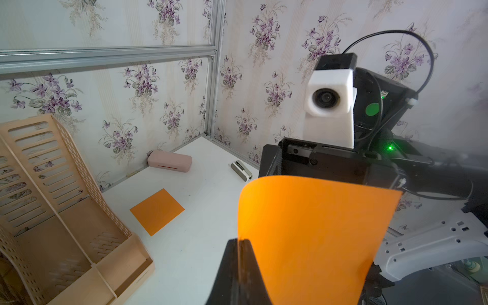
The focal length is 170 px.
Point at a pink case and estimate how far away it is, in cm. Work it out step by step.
Location: (171, 161)
Edges: (148, 157), (190, 164)
Span in pixels = √((190 - 148)² + (164 - 157)²) = 43 px
True span ≈ 16.9 cm
Depth = focal length · true span / span in pixels = 170 · 16.9 / 43 = 66.8 cm
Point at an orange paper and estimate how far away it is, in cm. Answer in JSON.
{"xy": [156, 211], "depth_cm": 55.1}
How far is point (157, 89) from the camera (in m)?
0.629
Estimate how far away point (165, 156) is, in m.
0.702
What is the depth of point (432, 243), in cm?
33.7
